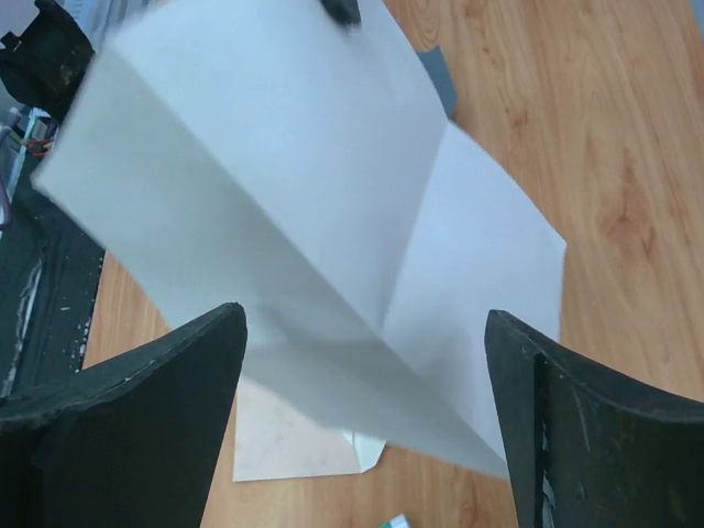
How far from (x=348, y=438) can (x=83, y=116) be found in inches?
13.98

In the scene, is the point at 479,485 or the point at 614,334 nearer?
the point at 479,485

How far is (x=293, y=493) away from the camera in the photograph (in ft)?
1.349

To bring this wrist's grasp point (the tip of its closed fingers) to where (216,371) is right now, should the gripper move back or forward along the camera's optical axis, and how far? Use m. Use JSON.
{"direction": "back", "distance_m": 0.023}

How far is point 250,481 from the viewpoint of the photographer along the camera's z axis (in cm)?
41.9

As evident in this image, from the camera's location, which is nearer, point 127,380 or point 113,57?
point 127,380

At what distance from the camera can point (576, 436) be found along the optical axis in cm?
7.6

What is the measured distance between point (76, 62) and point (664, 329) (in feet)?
2.086

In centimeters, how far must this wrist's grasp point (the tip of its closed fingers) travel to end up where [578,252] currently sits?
38.9

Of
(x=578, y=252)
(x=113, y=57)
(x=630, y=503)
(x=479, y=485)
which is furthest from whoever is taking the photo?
(x=578, y=252)

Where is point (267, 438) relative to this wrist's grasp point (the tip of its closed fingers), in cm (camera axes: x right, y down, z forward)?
(-7.9, 13.9, 28.0)

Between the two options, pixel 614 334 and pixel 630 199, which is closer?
pixel 614 334

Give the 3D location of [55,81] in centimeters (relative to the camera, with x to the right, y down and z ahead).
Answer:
(-28.9, -17.8, 47.7)

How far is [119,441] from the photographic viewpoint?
0.268 ft

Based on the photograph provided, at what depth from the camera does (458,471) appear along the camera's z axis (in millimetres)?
403

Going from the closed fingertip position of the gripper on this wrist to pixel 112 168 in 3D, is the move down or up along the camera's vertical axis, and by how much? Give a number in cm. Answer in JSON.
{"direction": "up", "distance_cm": 4.5}

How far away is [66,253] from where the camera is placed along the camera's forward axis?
0.523 m

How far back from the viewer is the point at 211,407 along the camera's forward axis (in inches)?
4.88

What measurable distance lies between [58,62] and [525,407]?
21.38 inches

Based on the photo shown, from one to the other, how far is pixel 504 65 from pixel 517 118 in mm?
81

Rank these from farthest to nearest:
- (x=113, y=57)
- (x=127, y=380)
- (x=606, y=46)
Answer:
(x=606, y=46), (x=113, y=57), (x=127, y=380)

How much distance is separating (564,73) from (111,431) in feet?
2.014

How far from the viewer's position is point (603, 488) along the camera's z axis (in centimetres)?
6.7

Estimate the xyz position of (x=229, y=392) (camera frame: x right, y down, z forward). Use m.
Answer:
(-0.035, 0.037, 0.137)

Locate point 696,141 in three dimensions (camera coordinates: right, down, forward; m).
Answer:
(0.385, -0.137, 0.497)

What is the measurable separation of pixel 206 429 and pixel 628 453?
9.5 centimetres

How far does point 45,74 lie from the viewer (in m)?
0.466
